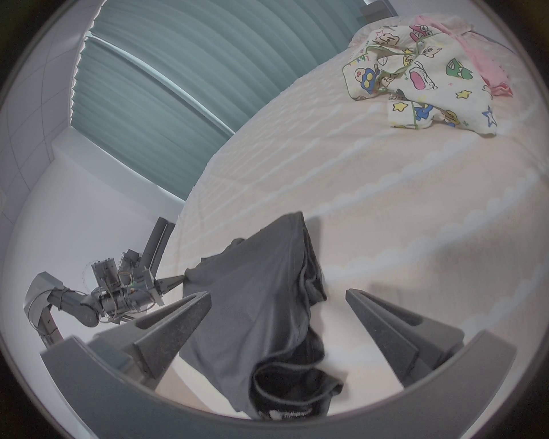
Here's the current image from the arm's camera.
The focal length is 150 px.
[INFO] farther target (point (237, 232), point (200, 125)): point (200, 125)
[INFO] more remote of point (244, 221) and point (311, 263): point (244, 221)
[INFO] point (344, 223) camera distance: 151 mm
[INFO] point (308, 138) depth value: 281 mm
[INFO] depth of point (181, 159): 1704 mm
